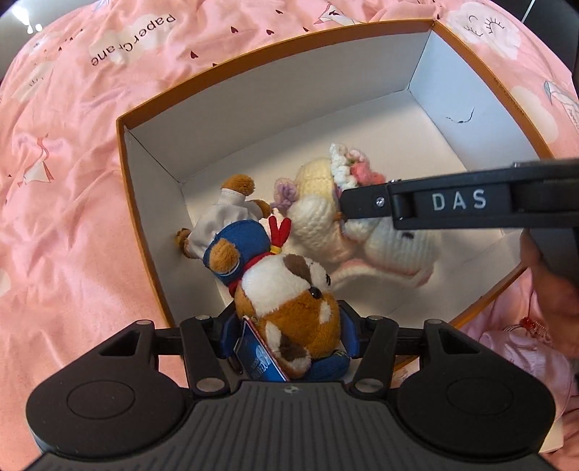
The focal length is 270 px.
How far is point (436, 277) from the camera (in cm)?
22.6
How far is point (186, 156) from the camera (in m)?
0.229
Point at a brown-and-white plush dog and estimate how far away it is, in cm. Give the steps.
Pixel: (284, 293)
Edges: (257, 263), (331, 353)
Span in pixels = √((331 − 257)² + (353 − 263)²) = 117 px
True span ≈ 5.5 cm
Distance from the camera = focal length × true span / span in pixels = 270 × 5.5 / 117 = 12.7 cm
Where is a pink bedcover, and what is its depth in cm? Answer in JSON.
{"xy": [73, 278], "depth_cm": 17.4}
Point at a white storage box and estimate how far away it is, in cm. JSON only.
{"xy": [402, 92], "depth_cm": 27.3}
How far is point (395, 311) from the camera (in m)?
0.220
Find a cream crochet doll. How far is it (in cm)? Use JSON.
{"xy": [366, 247], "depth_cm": 16.2}
